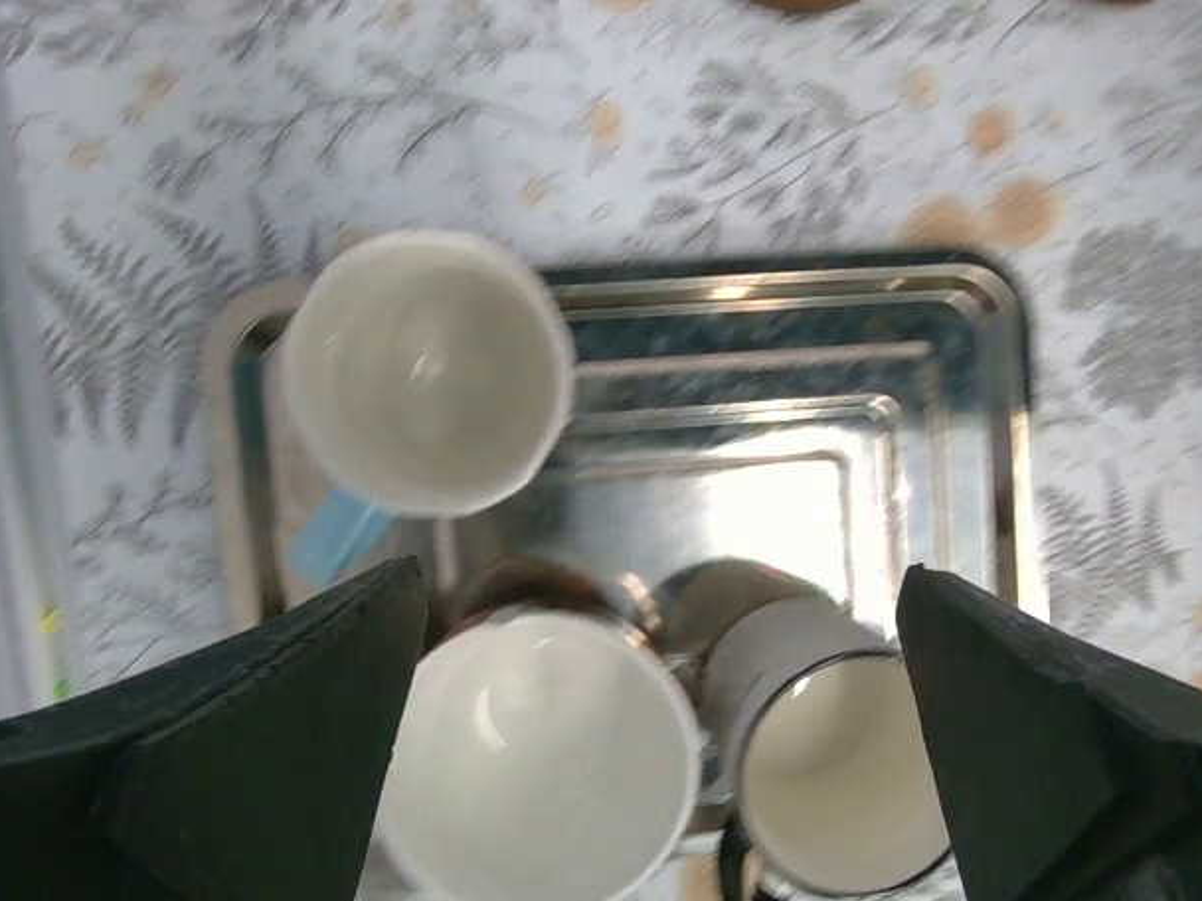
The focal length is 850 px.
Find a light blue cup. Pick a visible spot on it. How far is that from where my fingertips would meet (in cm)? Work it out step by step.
Where the fingertips would meet: pixel (661, 590), depth ≈ 14.9 cm
Light blue cup: pixel (428, 354), depth ≈ 34.6 cm
Forward = object depth - fingertip depth = 34.6 - 14.9 = 19.7 cm
Right of the fingertips ≈ -9.8 cm
Down from the fingertips ≈ -7.1 cm
Straight-line distance = √(forward² + right² + down²) = √(19.7² + (-9.8)² + (-7.1)²) = 23.1 cm
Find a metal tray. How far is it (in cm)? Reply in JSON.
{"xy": [795, 435], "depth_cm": 37.3}
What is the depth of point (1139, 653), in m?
0.403
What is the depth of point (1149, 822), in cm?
7.4
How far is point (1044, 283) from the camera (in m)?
0.383
